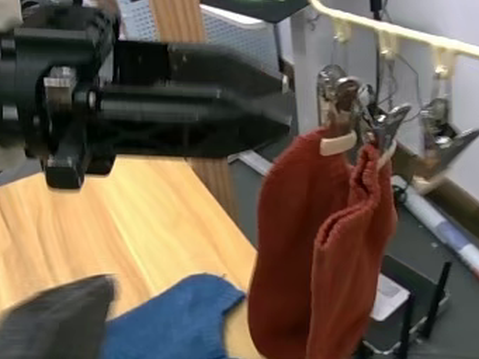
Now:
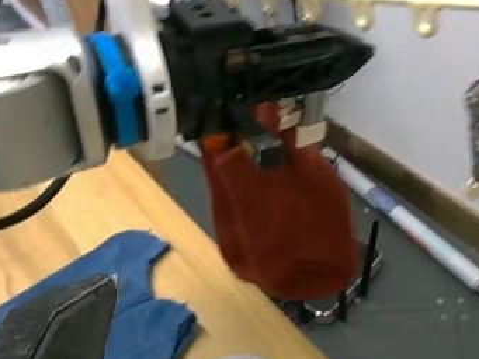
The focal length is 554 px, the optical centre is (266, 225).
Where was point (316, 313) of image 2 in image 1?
[375, 351]
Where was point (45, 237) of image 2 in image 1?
[114, 270]
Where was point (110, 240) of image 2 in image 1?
[182, 283]
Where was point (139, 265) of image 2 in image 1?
[212, 316]
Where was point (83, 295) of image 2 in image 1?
on the gripper
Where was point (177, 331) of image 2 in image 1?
out of view
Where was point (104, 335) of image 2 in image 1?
on the gripper
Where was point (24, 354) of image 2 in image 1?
on the gripper
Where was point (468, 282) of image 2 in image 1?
out of view
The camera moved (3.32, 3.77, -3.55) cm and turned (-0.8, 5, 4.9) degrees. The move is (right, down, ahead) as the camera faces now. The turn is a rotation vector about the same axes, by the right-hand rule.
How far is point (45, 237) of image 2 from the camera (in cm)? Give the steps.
Same point in image 1: (114, 270)
Lens distortion: small
Corrected for the turn = (114, 270) rotated by (0.8, -5, -4.9) degrees = (65, 279)
Disparity in y = 279 − 237 = 42 px
Pixels from centre = 279 − 225 = 54 px
Depth = (focal length × move down − pixels from centre × move ahead) ÷ disparity = (554 × 3.77 − 54 × (-3.55)) ÷ 42 = (2088.58 − (-191.7)) ÷ 42 = 2280.28 ÷ 42 = 54.3 cm
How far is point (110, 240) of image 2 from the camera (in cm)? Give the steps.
Same point in image 1: (182, 283)
Lens distortion: small
Corrected for the turn = (182, 283) rotated by (0.8, -5, -4.9) degrees = (137, 285)
Disparity in y = 285 − 240 = 45 px
Pixels from centre = 285 − 225 = 60 px
Depth = (focal length × move down − pixels from centre × move ahead) ÷ disparity = (554 × 3.77 − 60 × (-3.55)) ÷ 45 = (2088.58 − (-213)) ÷ 45 = 2301.58 ÷ 45 = 51.1 cm
